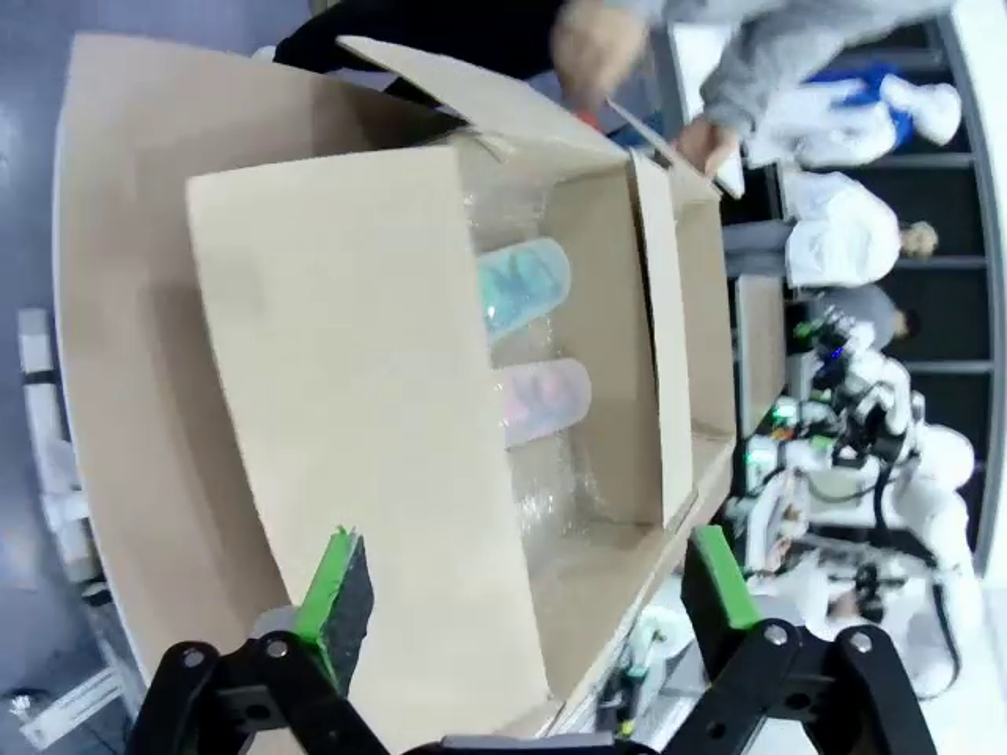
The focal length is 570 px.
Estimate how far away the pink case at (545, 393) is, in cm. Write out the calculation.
Physical span ≈ 6.5 cm
Endpoints: (541, 360), (551, 435)
Span in the image = √((551 − 541)² + (435 − 360)²) = 76 px
Distance from the camera = focal length × physical span / span in the image = 570 × 6.5 / 76 = 48.8 cm
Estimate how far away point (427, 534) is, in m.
0.274
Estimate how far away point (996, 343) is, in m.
3.208
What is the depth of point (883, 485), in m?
0.790
